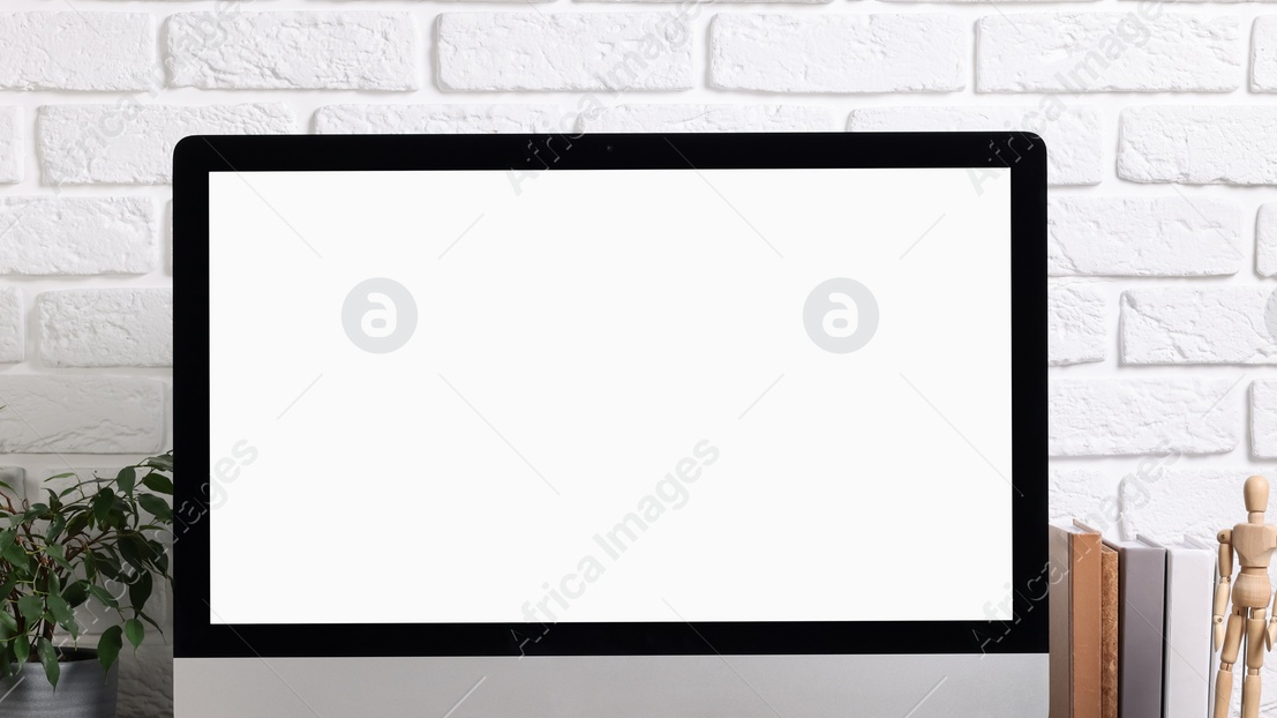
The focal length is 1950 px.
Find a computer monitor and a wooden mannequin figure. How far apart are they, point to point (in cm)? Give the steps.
Computer monitor: at (610, 451), depth: about 142.4 cm
Wooden mannequin figure: at (1245, 628), depth: about 142.0 cm
Gap across the image: about 47.9 cm
Depth gap = 142.4 - 142.0 = 0.4 cm
Distance = sqrt(gap across the image^2 + depth gap^2) = sqrt(47.9^2 + 0.4^2) = 47.9 cm
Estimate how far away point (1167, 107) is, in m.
1.638
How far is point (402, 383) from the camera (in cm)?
141.9
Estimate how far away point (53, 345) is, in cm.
163.3
